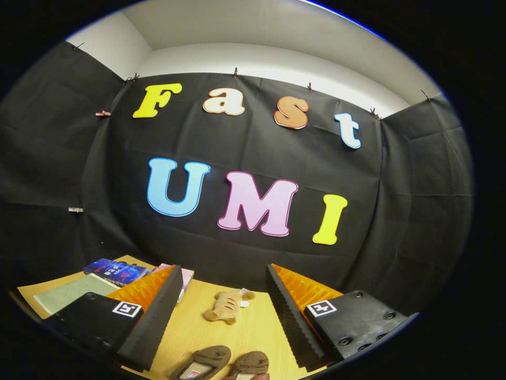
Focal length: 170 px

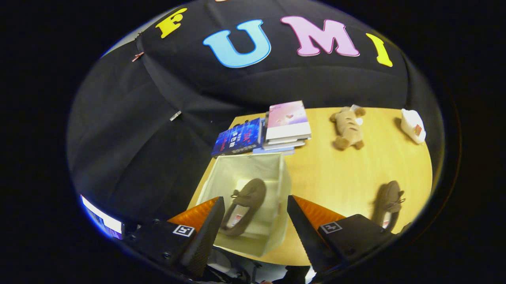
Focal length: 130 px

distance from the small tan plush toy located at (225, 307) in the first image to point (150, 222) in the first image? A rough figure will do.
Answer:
Approx. 64 centimetres
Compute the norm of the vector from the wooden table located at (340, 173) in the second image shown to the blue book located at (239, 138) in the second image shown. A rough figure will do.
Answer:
Approx. 44 centimetres
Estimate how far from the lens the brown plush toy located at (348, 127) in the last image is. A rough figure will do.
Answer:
Approx. 39 centimetres
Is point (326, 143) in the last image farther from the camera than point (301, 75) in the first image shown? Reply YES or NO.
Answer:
NO
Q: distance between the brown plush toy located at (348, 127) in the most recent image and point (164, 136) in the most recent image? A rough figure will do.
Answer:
Approx. 108 centimetres
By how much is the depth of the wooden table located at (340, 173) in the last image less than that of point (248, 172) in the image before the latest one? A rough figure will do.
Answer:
50 centimetres
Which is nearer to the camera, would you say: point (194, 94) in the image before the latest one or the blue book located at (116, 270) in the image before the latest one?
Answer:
The blue book located at (116, 270) in the image before the latest one
